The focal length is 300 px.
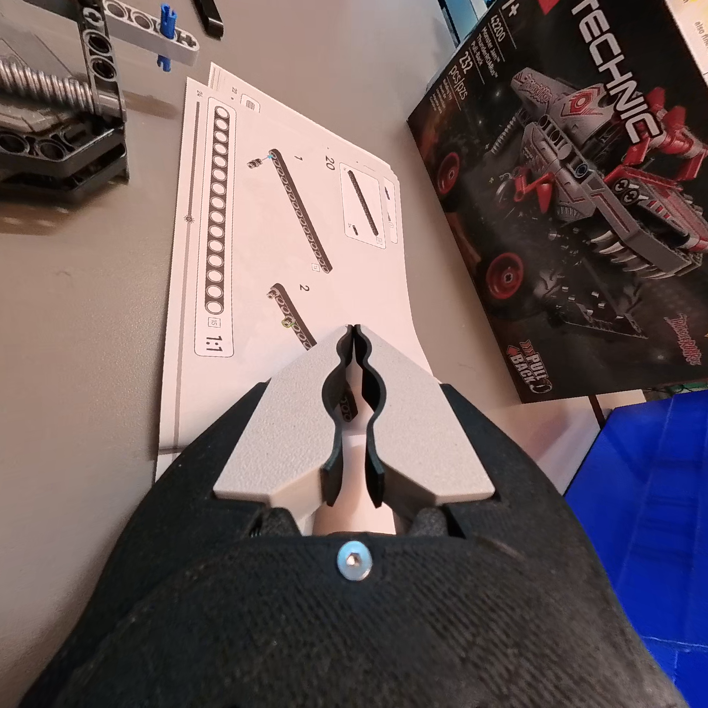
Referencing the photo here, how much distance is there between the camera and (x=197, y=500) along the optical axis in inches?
2.44

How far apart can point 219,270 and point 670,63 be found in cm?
23.7

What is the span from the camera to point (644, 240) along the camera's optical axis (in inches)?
6.47

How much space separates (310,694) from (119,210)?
0.157 m

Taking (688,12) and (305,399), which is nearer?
(305,399)

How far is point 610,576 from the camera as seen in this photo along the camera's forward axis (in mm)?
155

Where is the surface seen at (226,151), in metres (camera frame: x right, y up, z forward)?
(-0.065, 0.104, 0.153)

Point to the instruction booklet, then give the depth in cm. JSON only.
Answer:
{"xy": [268, 214], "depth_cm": 15.6}

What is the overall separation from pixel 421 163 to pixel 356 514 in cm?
27.0

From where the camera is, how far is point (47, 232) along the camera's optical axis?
10.5cm

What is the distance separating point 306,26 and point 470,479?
31.3 cm

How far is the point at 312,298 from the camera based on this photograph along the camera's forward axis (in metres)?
0.157

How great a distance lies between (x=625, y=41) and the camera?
15.3cm

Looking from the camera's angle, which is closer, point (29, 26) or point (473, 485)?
point (473, 485)

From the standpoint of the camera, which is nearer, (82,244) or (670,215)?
(82,244)

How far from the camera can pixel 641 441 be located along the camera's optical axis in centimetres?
25.5

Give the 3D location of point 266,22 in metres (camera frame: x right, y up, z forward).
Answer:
(-0.058, 0.218, 0.195)

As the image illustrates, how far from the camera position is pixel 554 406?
0.267 metres
